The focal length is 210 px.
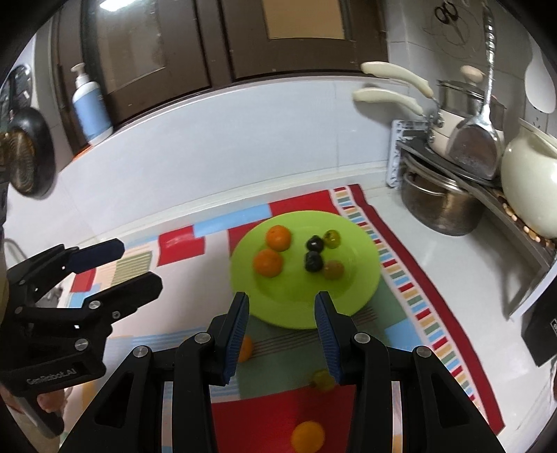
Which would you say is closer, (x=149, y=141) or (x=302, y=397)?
(x=302, y=397)

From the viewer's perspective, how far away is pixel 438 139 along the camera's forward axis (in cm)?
26.5

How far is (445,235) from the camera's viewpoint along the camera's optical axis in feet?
1.068

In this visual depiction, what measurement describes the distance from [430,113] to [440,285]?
0.406 metres

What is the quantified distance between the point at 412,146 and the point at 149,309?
0.548m

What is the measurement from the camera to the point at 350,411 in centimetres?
16.5

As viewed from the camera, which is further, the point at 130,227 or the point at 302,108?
the point at 130,227

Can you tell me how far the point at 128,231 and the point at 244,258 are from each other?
296 mm

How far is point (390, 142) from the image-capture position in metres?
0.402

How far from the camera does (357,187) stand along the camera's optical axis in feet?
1.391

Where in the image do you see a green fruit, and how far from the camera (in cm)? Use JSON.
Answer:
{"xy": [320, 379], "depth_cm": 18.1}

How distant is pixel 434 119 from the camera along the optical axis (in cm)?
26.7

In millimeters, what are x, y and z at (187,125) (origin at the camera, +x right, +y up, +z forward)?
(-160, 194, 302)

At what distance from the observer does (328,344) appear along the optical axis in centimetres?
8.4

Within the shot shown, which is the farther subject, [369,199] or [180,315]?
[369,199]

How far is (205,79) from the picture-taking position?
30.3 centimetres

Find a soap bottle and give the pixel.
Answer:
(88,104)

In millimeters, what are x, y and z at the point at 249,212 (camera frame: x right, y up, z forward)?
(-63, 54, 415)

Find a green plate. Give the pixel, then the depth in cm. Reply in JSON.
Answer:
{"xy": [362, 289], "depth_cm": 26.0}

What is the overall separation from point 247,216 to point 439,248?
368mm
